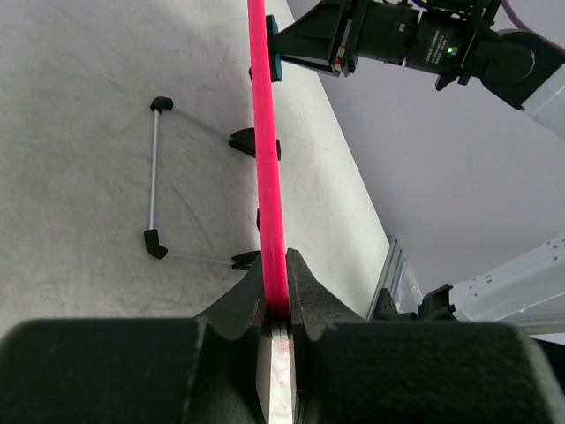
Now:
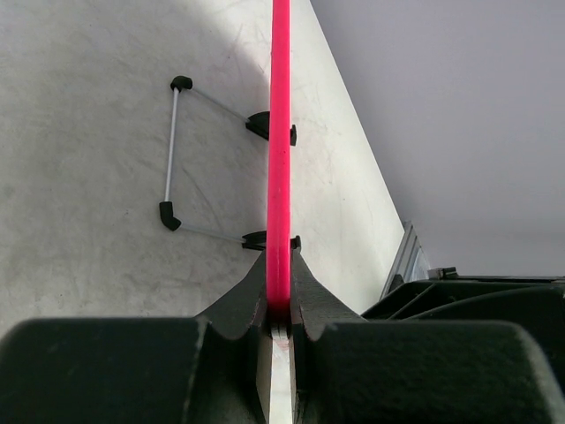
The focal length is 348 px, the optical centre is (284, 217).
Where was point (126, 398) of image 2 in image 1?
on the gripper
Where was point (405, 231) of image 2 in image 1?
[390, 245]
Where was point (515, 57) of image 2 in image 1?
hidden
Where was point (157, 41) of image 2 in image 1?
[147, 61]
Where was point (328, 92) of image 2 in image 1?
[314, 109]
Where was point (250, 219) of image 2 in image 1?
[239, 238]
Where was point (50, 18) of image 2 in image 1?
[40, 38]
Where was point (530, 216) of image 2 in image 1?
[509, 229]
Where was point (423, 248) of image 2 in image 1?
[408, 262]
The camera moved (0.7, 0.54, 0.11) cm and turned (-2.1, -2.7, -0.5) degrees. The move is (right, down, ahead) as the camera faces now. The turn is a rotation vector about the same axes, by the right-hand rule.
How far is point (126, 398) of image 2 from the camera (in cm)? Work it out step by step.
Match in image 1: it moves with the camera, so can't triangulate
Depth by eye ≈ 2.9 cm
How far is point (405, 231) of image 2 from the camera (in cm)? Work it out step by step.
Match in image 1: (390, 245)
Lens distortion: small
With the camera's turn undone = (390, 245) rotated by (2.1, 2.7, 0.5) degrees = (408, 234)
Disparity in x = 408 − 405 = 3 px, too small to triangulate
Depth by eye ≈ 82.5 cm
